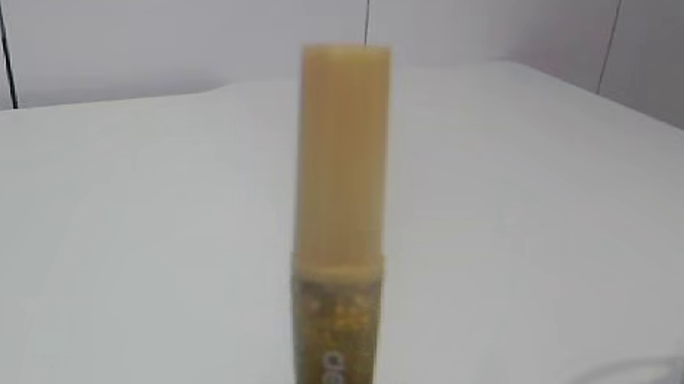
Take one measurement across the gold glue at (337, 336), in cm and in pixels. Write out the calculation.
Physical size ≈ 1.2 cm
Endpoints: (293, 335), (377, 338)
Size in the image = √((377 - 293)² + (338 - 335)²) = 84 px
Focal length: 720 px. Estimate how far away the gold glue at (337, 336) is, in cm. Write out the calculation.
Distance from the camera = focal length · physical size / size in the image = 720 · 1.2 / 84 = 10.3 cm
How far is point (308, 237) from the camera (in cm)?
10.2
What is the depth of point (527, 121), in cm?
75.9
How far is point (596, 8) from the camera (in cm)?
100.2
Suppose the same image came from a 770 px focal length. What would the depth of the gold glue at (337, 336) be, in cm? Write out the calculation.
Distance from the camera = focal length · physical size / size in the image = 770 · 1.2 / 84 = 11.0 cm
